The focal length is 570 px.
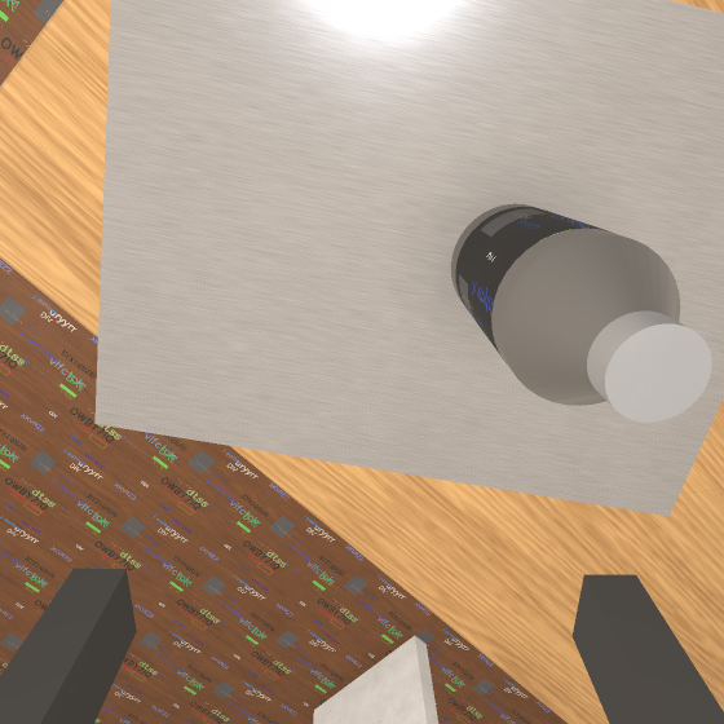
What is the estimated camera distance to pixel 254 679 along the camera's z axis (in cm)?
161.9

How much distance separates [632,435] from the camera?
0.35 m

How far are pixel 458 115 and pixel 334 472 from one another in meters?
0.21

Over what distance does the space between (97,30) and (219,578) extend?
1.44 meters

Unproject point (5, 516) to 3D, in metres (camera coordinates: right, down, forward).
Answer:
(-0.880, 0.382, 1.408)

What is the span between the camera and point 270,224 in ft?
0.97

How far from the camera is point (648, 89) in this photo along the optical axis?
0.28 metres

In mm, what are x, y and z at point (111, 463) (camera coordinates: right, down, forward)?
(-598, 243, 1361)

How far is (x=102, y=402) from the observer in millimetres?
331

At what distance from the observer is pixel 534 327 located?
19.2cm

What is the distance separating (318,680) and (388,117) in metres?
1.70

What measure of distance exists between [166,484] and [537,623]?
1.16m

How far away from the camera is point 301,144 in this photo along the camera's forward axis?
284mm

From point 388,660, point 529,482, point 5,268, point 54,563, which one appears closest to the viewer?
point 529,482

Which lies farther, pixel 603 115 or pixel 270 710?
pixel 270 710

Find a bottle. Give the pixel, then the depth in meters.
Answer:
(579, 312), 0.180 meters

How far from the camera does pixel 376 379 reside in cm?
32.9

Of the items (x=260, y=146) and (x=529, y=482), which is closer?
(x=260, y=146)
